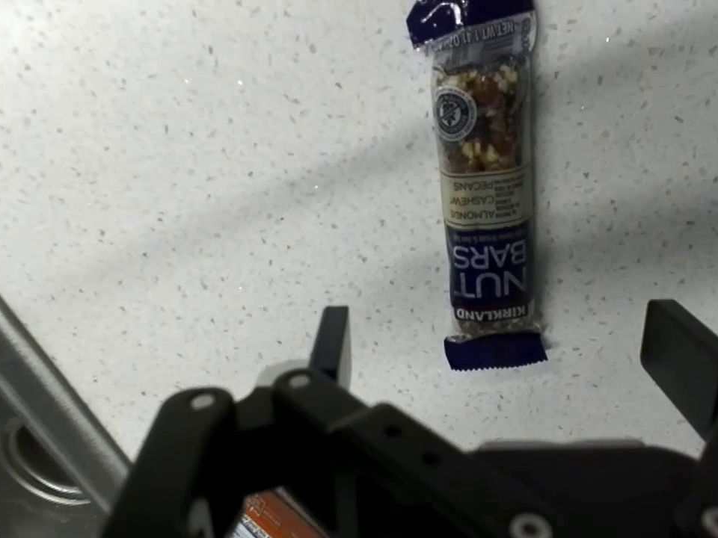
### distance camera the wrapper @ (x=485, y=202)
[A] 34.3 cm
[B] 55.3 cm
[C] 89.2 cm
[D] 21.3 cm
D

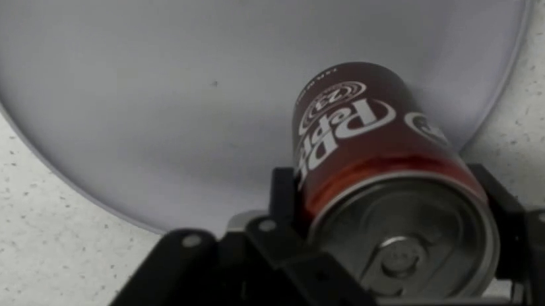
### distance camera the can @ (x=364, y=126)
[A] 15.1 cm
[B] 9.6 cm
A

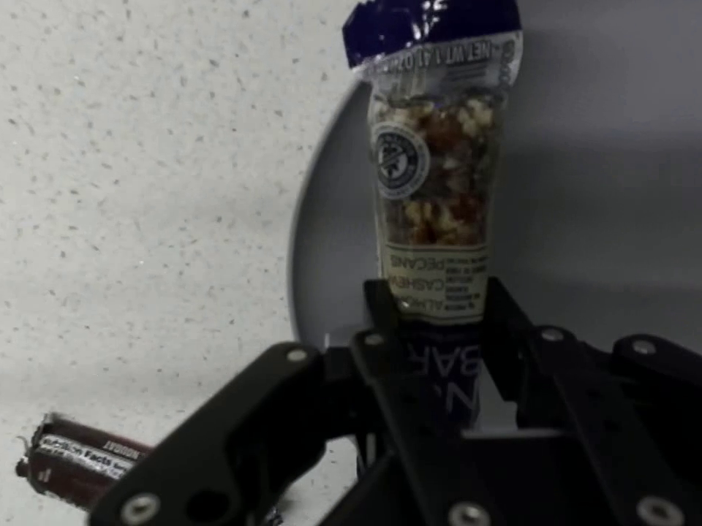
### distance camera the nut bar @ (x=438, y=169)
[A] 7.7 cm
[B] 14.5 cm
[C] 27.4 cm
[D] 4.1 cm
B

